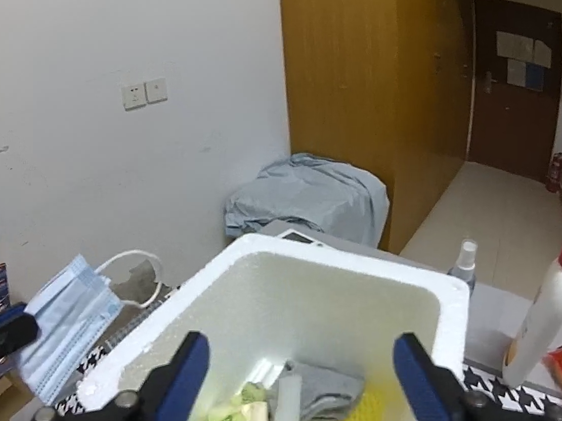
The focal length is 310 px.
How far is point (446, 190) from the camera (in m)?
2.519
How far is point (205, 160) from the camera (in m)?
1.196
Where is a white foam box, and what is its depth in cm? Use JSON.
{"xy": [270, 299], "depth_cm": 24.4}
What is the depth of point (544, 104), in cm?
230.1
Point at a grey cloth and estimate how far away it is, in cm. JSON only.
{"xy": [338, 199], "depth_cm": 120.7}
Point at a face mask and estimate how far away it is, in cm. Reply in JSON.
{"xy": [76, 307], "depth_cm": 15.5}
